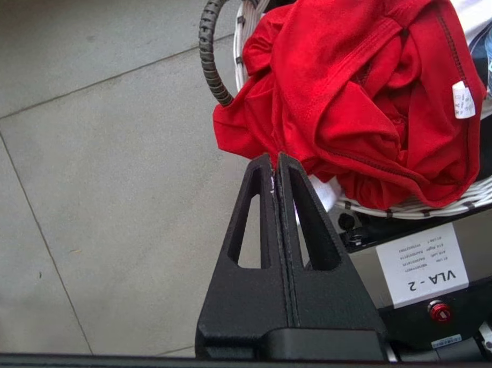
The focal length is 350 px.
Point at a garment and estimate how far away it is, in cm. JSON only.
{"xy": [354, 89], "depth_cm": 25.9}
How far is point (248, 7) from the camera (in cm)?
34.3
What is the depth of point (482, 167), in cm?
36.8
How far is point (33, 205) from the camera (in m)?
0.718
